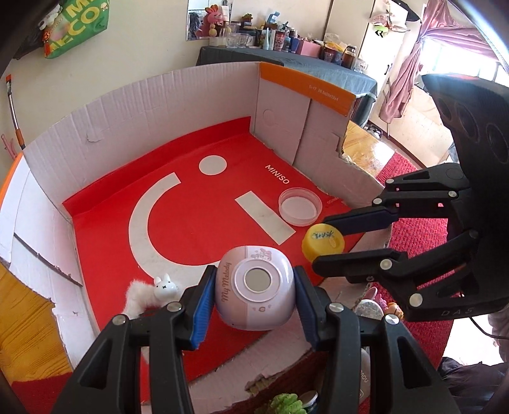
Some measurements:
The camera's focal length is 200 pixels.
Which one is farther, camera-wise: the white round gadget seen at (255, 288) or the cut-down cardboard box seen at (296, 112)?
The cut-down cardboard box.
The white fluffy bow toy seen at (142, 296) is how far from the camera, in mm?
112 millimeters.
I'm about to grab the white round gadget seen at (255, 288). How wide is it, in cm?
4.2 centimeters.
